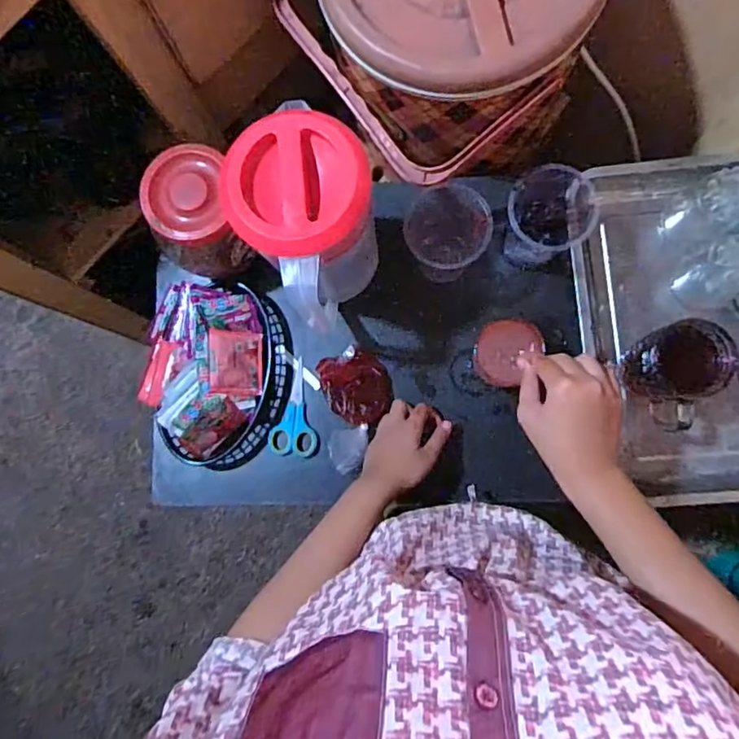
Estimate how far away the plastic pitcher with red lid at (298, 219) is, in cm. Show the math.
Edges: (306, 107), (308, 324)
Real size ≈ 22.7 cm
Size in pixels = √((308 − 306)² + (324 − 107)²) = 217 px
Focal length ≈ 560 px
Distance from the camera = focal length × real size ÷ size in pixels = 560 × 22.7 ÷ 217 = 58.6 cm
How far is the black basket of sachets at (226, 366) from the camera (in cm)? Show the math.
Edges: (215, 283), (215, 471)
Real size ≈ 22.1 cm
Size in pixels = 471 − 283 = 188 px
Distance from the camera = focal length × real size ÷ size in pixels = 560 × 22.1 ÷ 188 = 65.8 cm
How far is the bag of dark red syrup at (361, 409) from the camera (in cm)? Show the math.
Edges: (338, 355), (356, 471)
Real size ≈ 13.8 cm
Size in pixels = √((356 − 338)² + (471 − 355)²) = 117 px
Distance from the camera = focal length × real size ÷ size in pixels = 560 × 13.8 ÷ 117 = 66.1 cm
